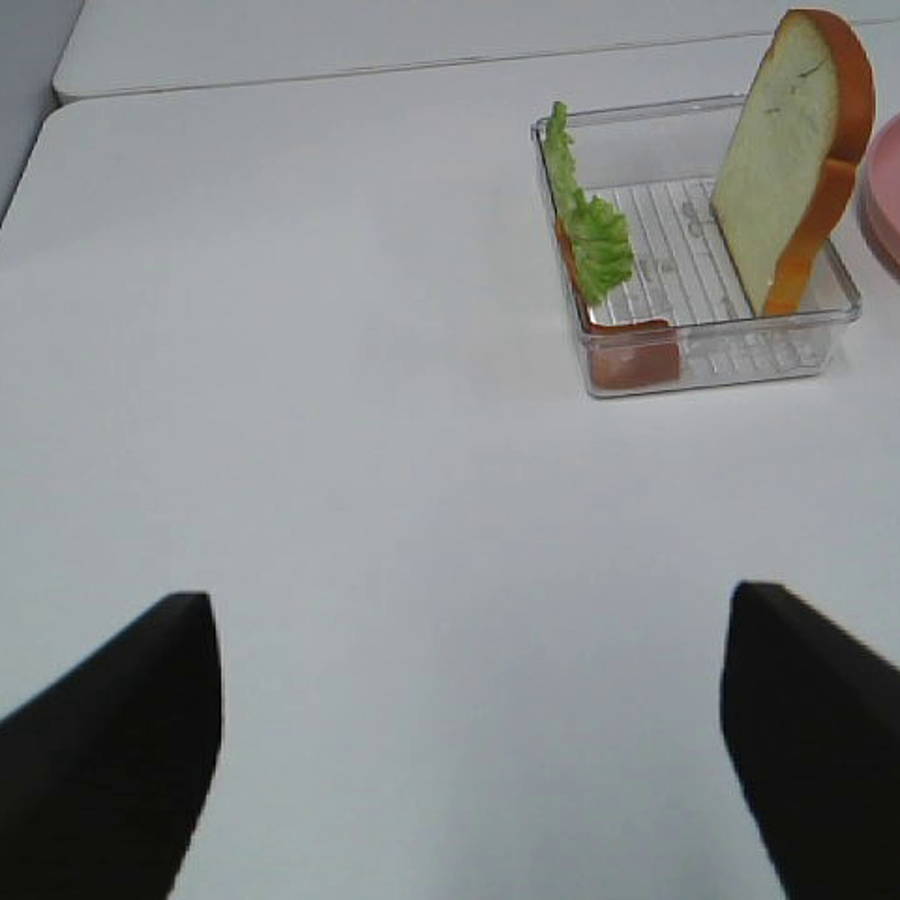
How far do I need to slide sideways to line up with the bread seen at (784, 182)? (in centimeters) Roughly is fine. right: 16 cm
Test item: indicate whether the lettuce leaf seen at (593, 224) is located left or right of the gripper. right
Which direction, up or down in its own view, must the hand go to point right at the bread seen at (784, 182)? up
How far should the end effector advance along its axis to be level with the bread seen at (784, 182)? (in centimeters) Roughly is fine. around 37 cm
Estimate how much forward motion is left before the fingertips draw even with the lettuce leaf seen at (593, 224). (in centimeters) Roughly is fine. around 39 cm
